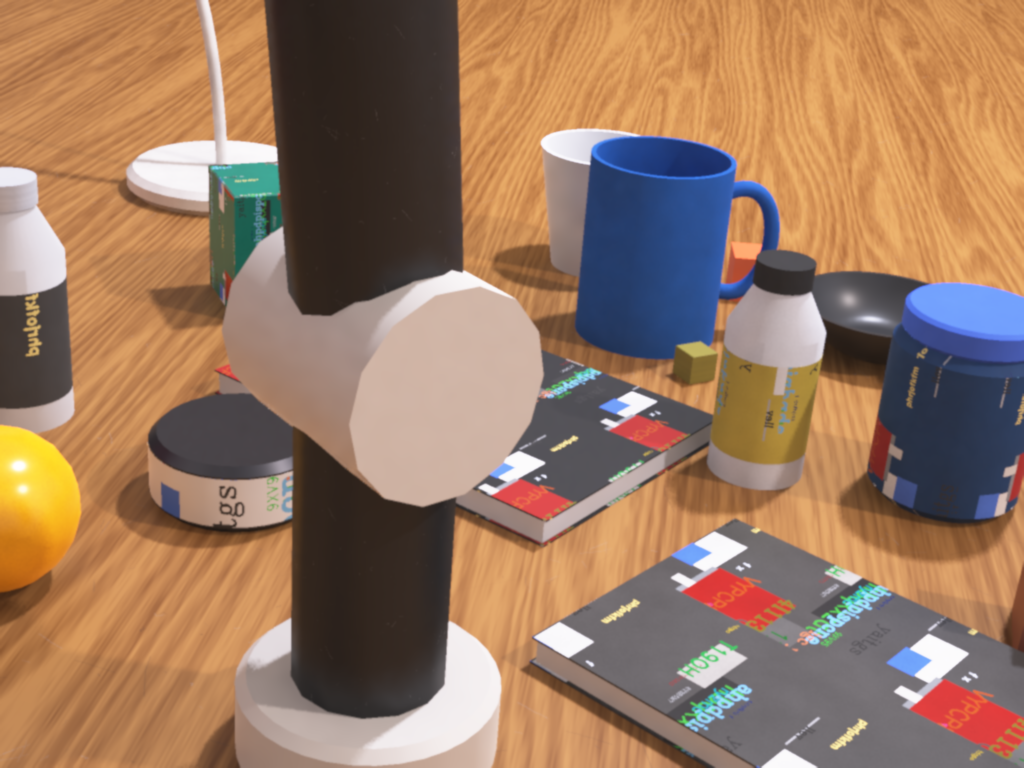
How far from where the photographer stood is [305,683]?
1.759ft

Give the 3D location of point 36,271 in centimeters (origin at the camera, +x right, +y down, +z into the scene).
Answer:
(-23.4, -5.5, 74.5)

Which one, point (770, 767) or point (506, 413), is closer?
point (506, 413)

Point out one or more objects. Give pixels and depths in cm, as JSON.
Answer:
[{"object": "bottle", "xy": [768, 376], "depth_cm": 75.0}, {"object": "can", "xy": [222, 464], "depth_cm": 69.0}]

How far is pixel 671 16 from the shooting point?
1.881 meters

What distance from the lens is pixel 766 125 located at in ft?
4.712

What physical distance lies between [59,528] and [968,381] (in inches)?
16.59

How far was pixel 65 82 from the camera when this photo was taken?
1.402m

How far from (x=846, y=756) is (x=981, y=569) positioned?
191 mm

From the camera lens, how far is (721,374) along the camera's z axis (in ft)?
2.536

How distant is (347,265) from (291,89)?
0.055 meters

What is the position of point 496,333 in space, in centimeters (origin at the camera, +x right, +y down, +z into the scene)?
(-0.5, -1.6, 47.5)

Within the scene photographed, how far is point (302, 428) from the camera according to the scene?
489 millimetres

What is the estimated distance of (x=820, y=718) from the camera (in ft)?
1.919

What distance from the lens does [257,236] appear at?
90.8cm

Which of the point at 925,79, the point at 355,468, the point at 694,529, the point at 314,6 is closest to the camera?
the point at 314,6

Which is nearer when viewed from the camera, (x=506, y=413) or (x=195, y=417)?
(x=506, y=413)

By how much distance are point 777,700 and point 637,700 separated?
55 millimetres
